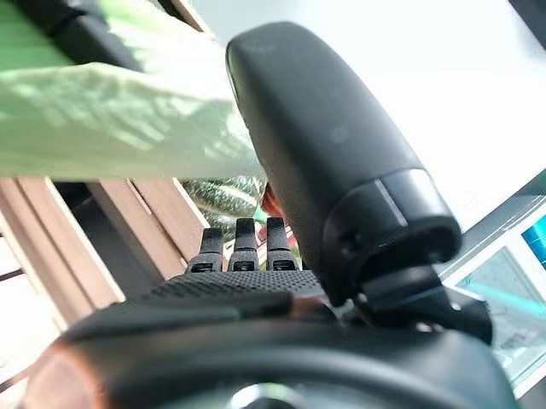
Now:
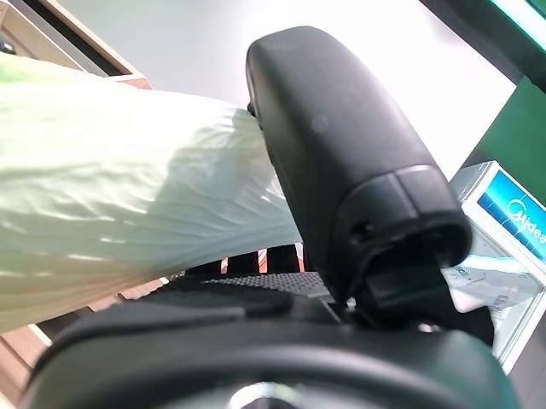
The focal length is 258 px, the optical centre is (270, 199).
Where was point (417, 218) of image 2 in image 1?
on the gripper
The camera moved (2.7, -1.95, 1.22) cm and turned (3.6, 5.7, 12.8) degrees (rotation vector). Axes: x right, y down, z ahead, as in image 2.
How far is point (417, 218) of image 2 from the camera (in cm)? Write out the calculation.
Same point in image 1: it moves with the camera, so can't triangulate
Depth ≈ 4.7 cm
